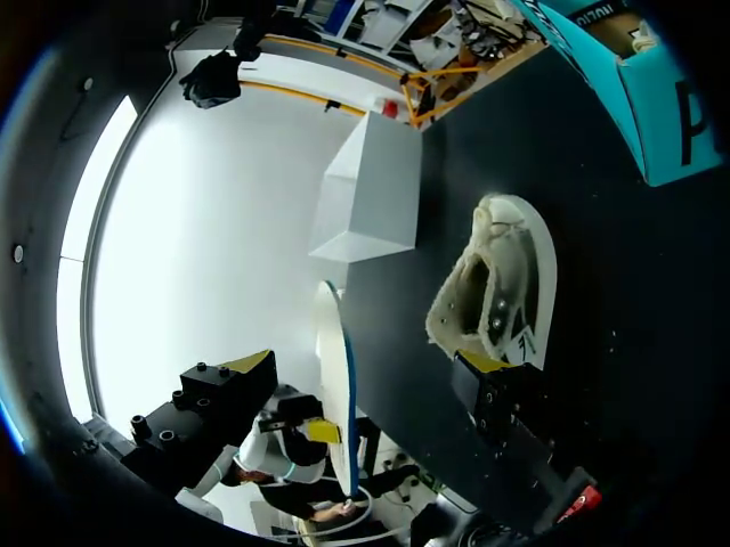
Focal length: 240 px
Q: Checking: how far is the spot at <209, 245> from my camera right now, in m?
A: approximately 1.307 m
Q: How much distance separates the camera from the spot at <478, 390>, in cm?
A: approximately 7.8 cm
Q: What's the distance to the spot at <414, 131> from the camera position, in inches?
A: approximately 19.3 in
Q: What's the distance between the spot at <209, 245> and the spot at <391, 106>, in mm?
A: approximately 1977 mm
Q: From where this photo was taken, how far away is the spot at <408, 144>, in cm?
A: approximately 48.1 cm
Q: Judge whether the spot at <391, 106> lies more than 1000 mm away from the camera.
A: yep
